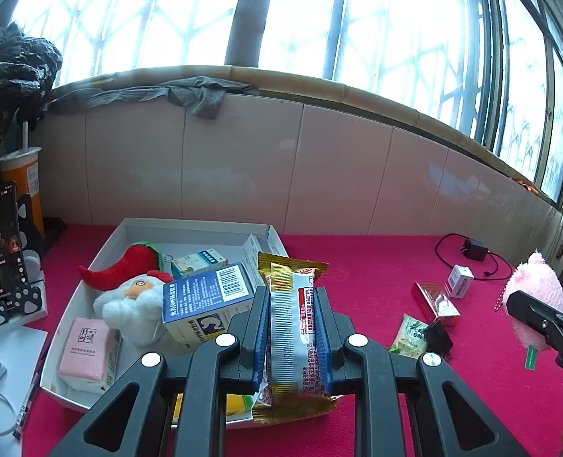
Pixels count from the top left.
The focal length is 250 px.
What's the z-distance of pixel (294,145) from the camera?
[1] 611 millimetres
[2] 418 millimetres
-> 2
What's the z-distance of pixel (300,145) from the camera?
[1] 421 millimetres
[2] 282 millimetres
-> 1
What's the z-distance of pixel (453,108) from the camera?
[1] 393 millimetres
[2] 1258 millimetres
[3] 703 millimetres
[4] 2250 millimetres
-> 3
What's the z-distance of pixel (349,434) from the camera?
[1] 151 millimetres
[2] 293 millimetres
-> 1
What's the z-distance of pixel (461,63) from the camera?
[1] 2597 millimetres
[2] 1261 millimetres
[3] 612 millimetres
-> 3
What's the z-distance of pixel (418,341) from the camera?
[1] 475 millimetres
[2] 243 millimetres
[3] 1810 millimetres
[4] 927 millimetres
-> 2
